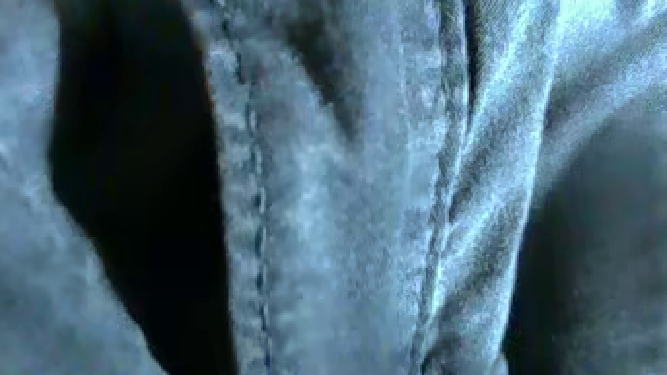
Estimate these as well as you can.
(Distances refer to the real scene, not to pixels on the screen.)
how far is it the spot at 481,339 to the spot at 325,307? around 0.025 metres
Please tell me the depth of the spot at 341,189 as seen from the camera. around 0.068 metres
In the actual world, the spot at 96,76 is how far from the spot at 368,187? around 0.030 metres
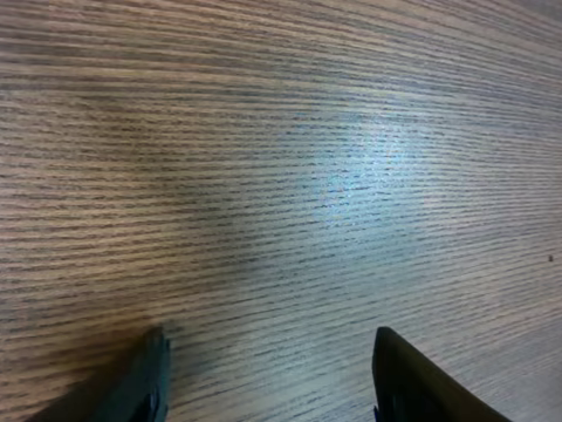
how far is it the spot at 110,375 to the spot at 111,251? around 0.032 metres
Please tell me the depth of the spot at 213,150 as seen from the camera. around 0.102 metres
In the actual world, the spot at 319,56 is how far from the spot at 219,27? around 0.032 metres
